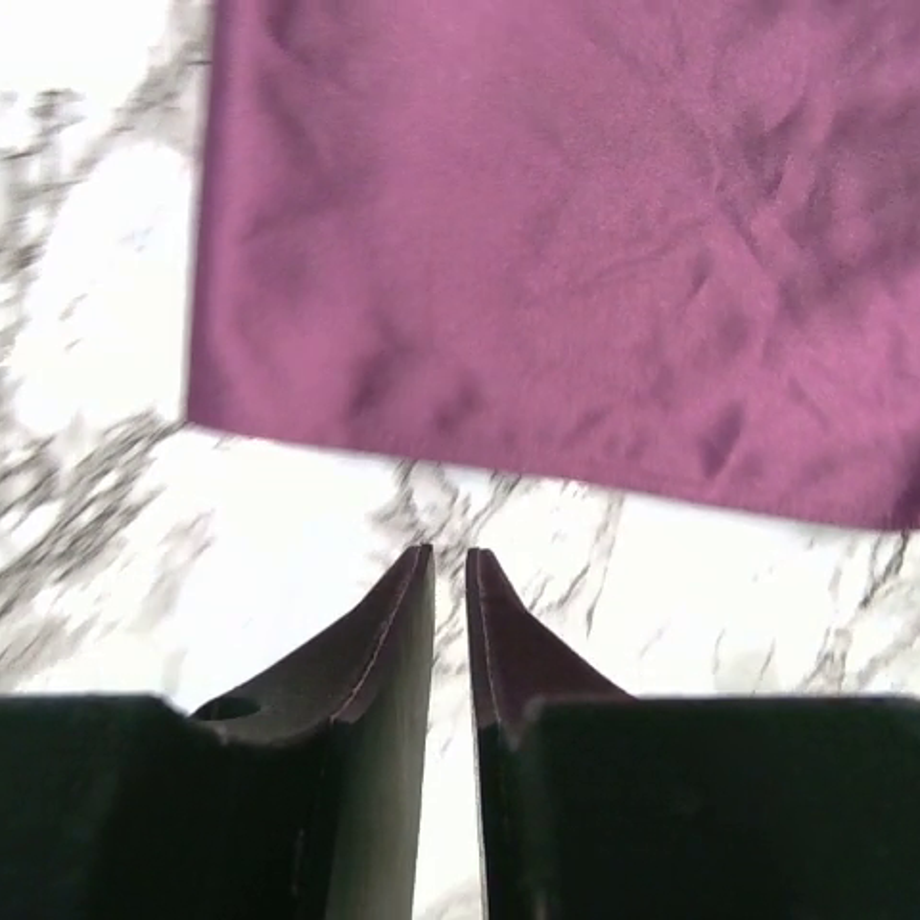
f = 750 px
Q1. Can you see if the cloth seen at (733, 253) is left of the fingertips? (yes/no)
A1. No.

Q2. find the forward offset of the cloth seen at (733, 253) from the fingertips along the gripper's axis
A2. 10.3 cm.

